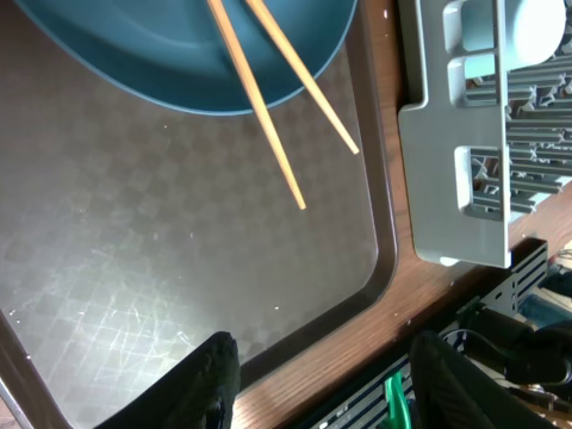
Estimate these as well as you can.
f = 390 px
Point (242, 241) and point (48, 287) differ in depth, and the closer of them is point (48, 287).
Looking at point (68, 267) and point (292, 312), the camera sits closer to point (68, 267).
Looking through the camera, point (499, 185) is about 30.7 centimetres away.
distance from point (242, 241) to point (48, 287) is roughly 12.1 centimetres
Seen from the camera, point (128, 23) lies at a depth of 22.6 centimetres.
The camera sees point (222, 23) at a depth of 21.1 centimetres.
